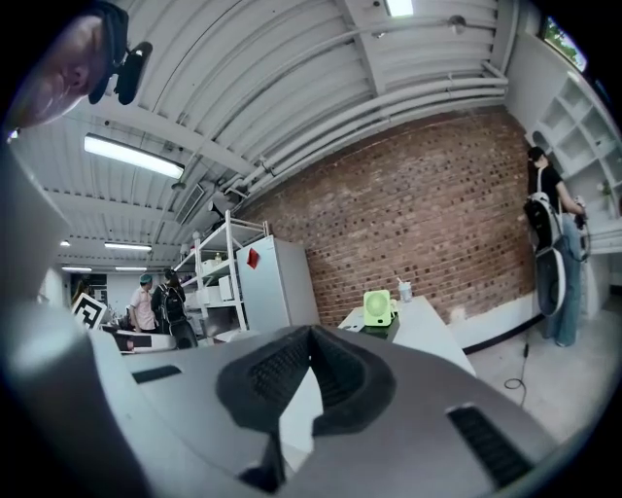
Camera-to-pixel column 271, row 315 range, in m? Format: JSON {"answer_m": 1.15}
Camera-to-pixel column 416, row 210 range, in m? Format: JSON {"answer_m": 1.20}
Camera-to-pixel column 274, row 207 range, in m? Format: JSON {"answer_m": 2.02}
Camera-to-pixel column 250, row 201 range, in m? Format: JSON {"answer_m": 2.28}
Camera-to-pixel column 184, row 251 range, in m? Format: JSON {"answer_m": 2.32}
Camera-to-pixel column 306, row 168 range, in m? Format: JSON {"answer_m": 1.81}
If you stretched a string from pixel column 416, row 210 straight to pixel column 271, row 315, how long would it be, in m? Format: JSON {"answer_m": 1.62}
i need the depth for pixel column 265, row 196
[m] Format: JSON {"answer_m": 2.12}
